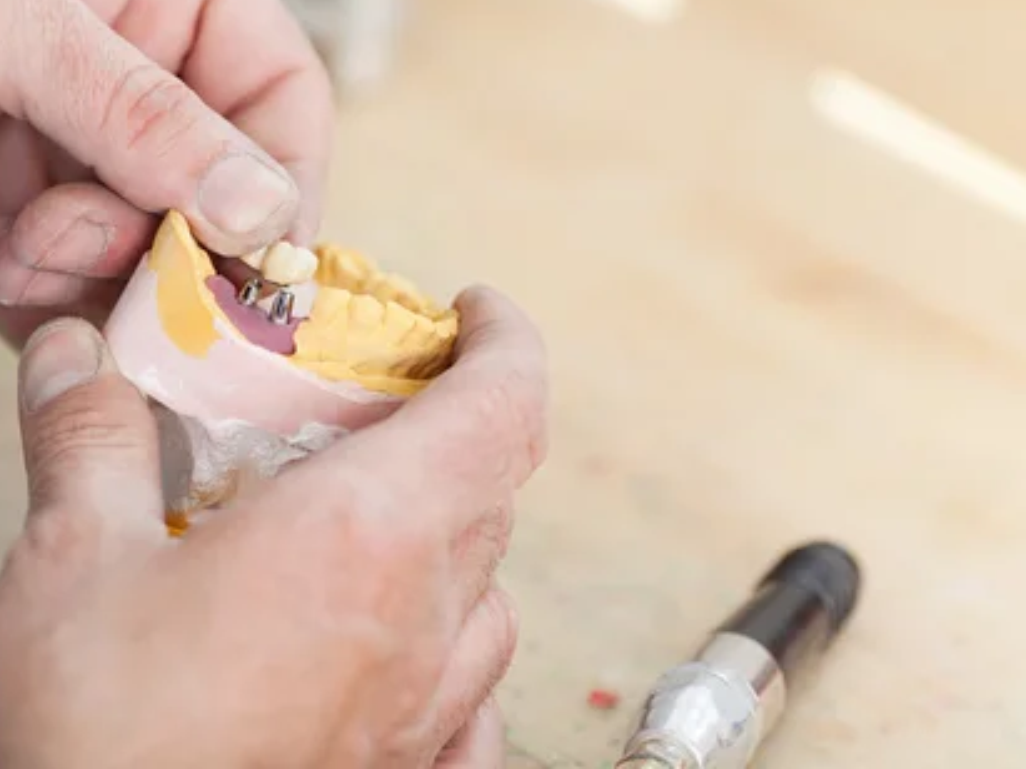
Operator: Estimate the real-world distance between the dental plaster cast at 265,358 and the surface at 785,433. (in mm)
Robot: Around 219 millimeters.
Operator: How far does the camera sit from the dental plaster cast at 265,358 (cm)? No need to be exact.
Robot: It's 55 centimeters away.
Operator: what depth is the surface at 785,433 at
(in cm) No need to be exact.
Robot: It's 72 centimeters away.
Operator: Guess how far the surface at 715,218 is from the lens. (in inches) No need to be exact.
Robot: Roughly 32 inches from the viewpoint.
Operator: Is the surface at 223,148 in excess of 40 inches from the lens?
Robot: No
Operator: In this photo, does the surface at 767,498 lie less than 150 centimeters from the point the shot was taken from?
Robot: Yes
